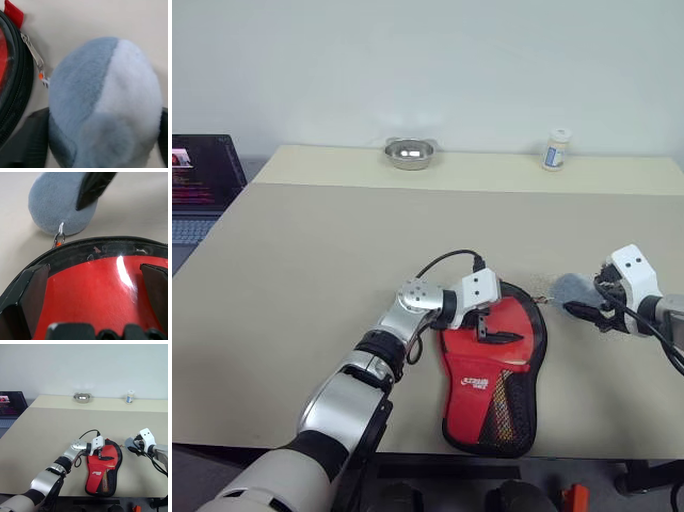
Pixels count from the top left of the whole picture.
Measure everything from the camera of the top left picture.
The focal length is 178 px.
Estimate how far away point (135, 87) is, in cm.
7.8
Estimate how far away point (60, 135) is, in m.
0.08
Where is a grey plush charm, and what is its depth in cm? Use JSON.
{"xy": [106, 110], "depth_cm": 7.1}
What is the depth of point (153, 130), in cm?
7.8
